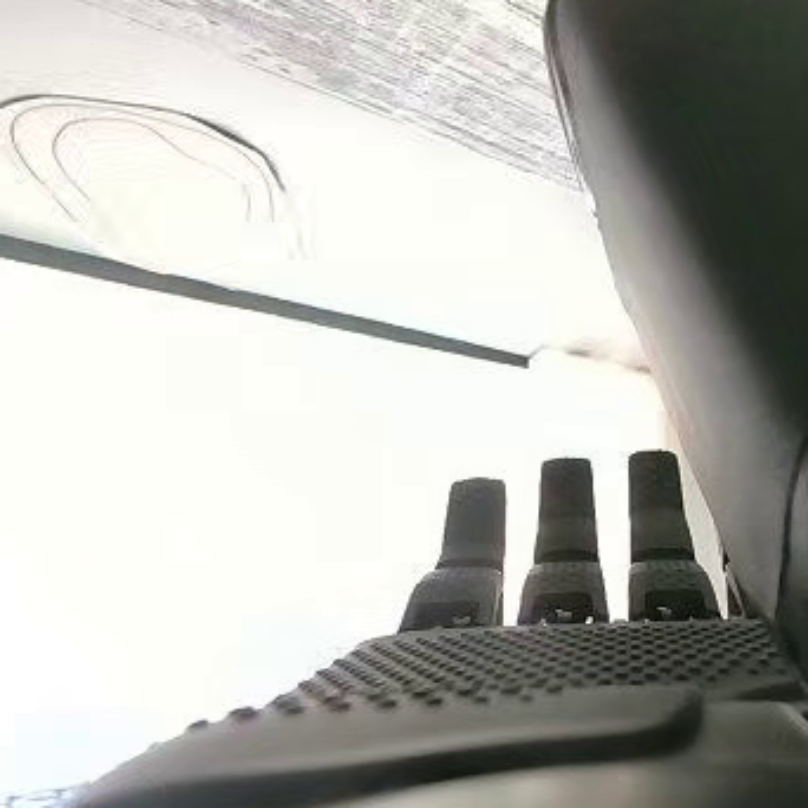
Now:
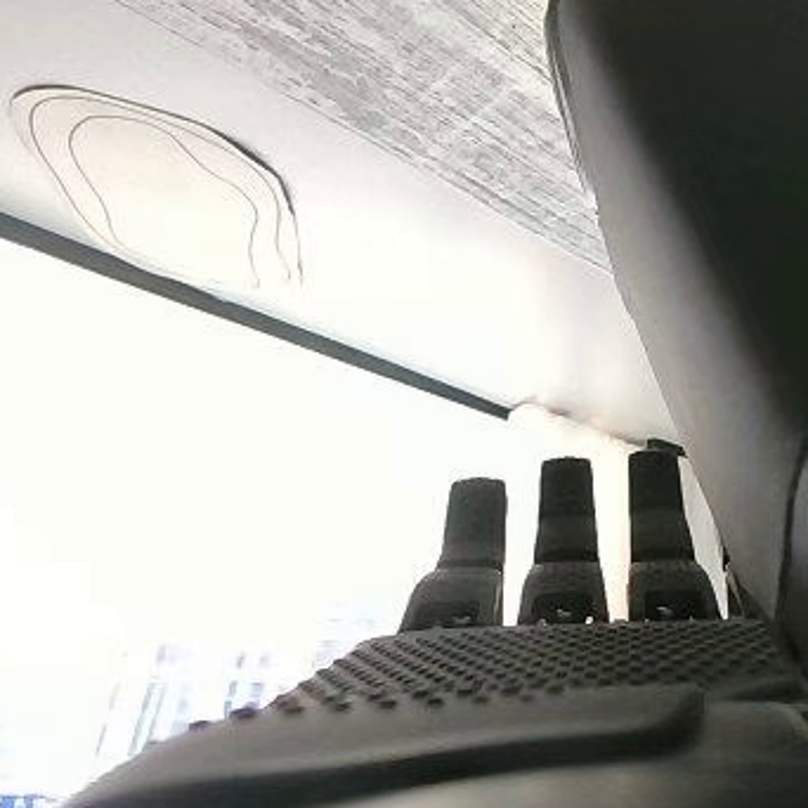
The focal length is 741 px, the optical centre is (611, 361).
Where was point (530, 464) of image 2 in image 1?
[557, 406]
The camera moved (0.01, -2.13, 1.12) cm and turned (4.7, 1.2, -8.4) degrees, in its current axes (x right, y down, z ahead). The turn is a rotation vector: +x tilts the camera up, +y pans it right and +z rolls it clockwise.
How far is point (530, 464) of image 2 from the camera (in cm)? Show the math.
In image 1: (557, 406)
Lens distortion: small
Without the rotation = (557, 406) rotated by (-4.7, -1.2, 8.4) degrees = (530, 458)
Shift in y = 458 - 464 = -6 px, too small to triangulate
Estimated depth: about 321.8 cm
